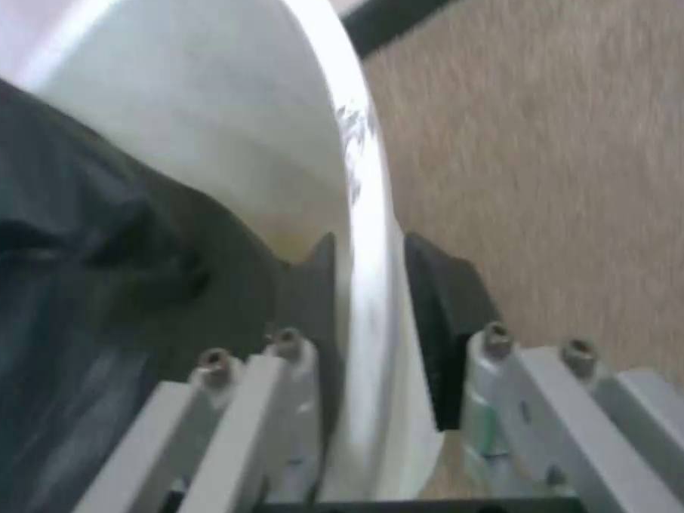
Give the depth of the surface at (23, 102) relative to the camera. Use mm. 167 millimeters.
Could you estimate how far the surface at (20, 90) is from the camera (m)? 0.170 meters.
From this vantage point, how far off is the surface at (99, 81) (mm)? 175 millimeters.
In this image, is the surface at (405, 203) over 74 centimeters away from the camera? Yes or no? No.
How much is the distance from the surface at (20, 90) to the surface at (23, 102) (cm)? 0.7 centimeters.
